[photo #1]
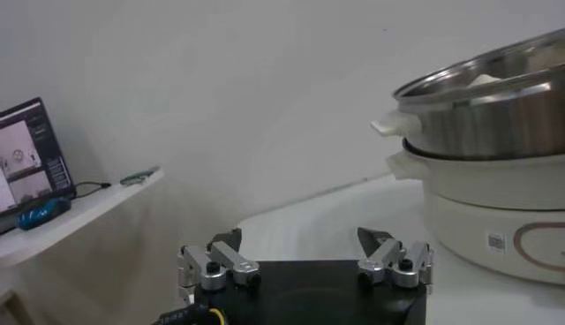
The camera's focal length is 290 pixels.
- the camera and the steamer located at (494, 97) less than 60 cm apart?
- Yes.
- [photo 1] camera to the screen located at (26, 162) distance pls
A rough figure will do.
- 71 cm.
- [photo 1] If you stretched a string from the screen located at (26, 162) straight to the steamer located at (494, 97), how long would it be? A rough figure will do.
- 94 cm.
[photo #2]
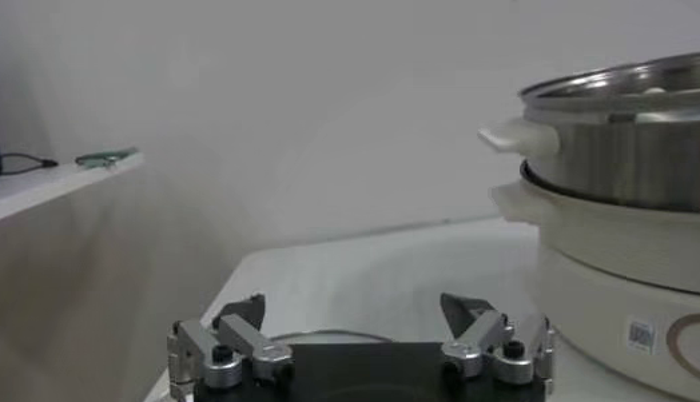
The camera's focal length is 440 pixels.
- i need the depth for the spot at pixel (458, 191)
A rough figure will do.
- 72 cm.
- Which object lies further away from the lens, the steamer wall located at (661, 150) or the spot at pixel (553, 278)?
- The spot at pixel (553, 278).
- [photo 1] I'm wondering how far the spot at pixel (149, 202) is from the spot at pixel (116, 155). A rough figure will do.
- 15 cm.
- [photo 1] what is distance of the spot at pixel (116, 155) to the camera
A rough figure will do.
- 77 cm.
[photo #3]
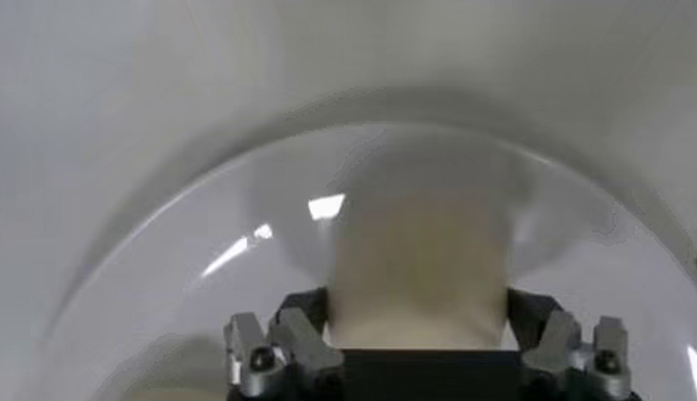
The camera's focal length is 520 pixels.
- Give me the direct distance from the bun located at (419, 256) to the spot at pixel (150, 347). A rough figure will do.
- 12 cm.
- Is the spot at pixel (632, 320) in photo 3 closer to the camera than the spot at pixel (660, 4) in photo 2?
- Yes.
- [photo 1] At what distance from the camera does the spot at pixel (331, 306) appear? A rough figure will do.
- 14 cm.
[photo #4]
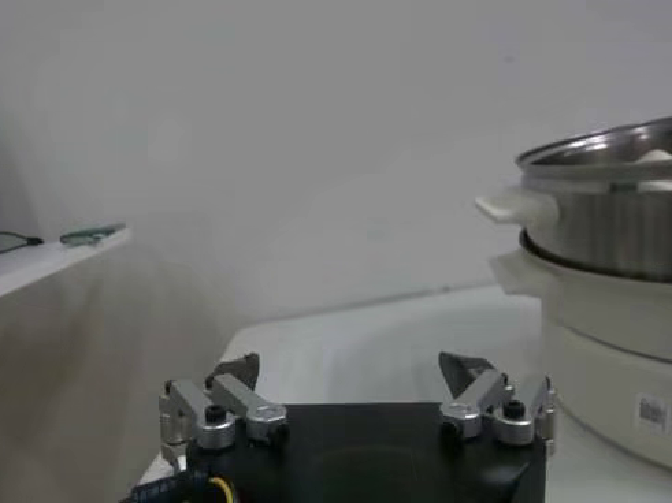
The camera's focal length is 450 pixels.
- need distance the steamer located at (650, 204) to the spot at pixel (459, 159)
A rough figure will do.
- 43 cm.
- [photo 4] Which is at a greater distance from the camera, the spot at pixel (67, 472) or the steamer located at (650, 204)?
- The spot at pixel (67, 472).
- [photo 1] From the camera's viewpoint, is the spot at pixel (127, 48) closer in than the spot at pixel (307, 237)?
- No.
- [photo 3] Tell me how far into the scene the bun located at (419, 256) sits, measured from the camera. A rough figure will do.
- 23 cm.
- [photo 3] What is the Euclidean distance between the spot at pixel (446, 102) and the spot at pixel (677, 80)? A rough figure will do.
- 12 cm.
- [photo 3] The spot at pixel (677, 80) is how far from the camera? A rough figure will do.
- 24 cm.
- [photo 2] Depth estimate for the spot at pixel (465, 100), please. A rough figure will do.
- 68 cm.
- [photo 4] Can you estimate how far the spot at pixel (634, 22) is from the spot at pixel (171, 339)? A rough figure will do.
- 85 cm.
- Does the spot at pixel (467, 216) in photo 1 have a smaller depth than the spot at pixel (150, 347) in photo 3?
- No.
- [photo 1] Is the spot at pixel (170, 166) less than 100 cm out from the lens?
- Yes.
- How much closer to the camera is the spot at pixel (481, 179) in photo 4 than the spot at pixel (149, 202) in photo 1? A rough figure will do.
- 11 cm.
